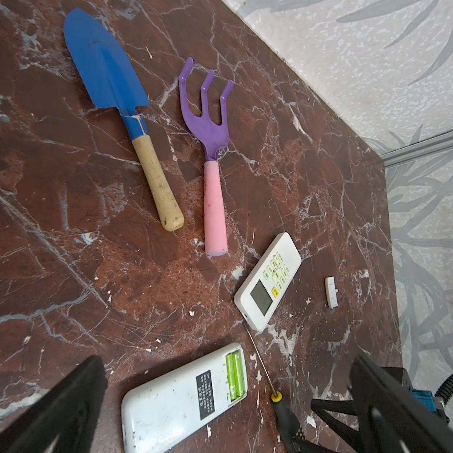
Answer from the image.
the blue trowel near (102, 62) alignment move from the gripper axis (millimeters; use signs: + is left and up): (114, 109)
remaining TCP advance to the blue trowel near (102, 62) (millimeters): 216
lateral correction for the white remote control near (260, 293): right
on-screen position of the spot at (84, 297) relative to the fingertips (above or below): above
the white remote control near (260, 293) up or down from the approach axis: down
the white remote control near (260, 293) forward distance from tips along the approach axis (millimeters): 186
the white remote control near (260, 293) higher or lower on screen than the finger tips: higher
